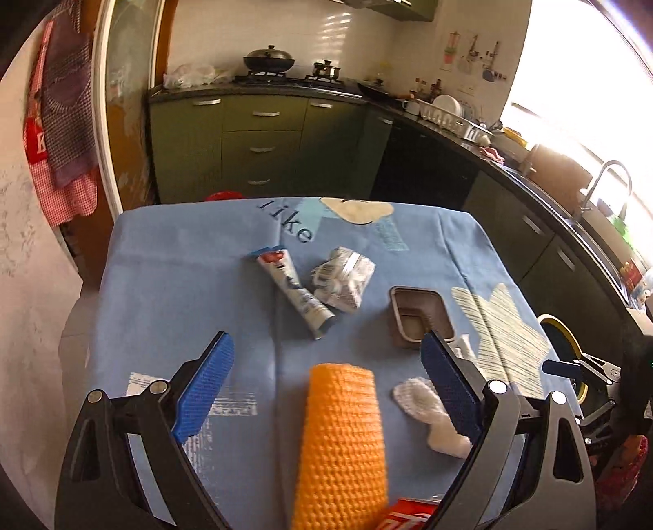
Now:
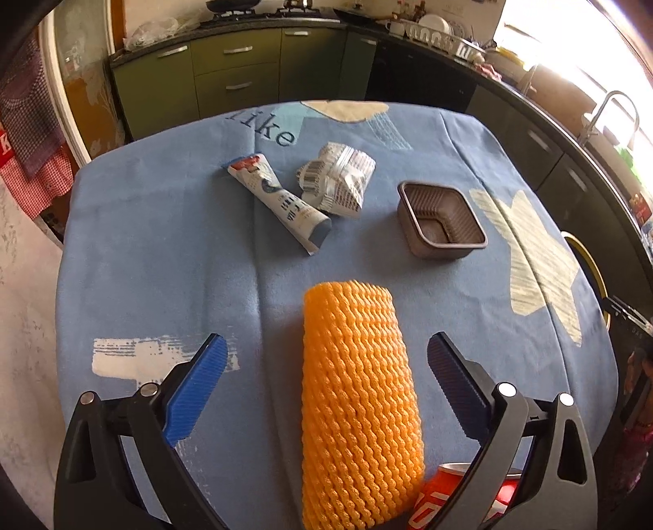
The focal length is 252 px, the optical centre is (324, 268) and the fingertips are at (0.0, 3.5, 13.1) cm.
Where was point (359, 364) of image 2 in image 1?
[345, 420]
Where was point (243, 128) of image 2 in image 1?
[271, 220]
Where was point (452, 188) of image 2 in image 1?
[434, 291]
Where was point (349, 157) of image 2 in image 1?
[354, 264]
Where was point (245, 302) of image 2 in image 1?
[265, 367]
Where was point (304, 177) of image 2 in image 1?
[317, 277]
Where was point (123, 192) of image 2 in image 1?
[163, 253]
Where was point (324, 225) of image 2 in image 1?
[330, 320]
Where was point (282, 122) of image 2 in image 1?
[303, 219]
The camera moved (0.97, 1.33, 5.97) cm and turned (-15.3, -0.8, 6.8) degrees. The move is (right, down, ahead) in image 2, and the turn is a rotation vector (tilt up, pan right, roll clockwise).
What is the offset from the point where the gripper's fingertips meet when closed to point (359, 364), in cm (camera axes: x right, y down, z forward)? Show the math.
Match in image 1: (345, 420)
Lens distortion: too large to triangulate
Depth ≈ 11.2 cm
Right of the camera ≈ 1.7 cm
Down from the camera ≈ 4.6 cm
From the fingertips = (right, down, depth) − fingertips = (1.7, 4.6, 11.2) − (0.0, 3.5, 13.1) = (1.7, 1.1, -1.9) cm
Between the fingers? yes
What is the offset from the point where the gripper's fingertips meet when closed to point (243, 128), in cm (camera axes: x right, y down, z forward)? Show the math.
Match in image 1: (271, 220)
Lens distortion: too large to triangulate
Depth ≈ 22.1 cm
Right of the camera ≈ -8.4 cm
Down from the camera ≈ -14.5 cm
From the fingertips = (right, down, depth) − fingertips = (-8.4, -14.5, 22.1) − (0.0, 3.5, 13.1) = (-8.4, -18.0, 9.0) cm
Between the fingers? no
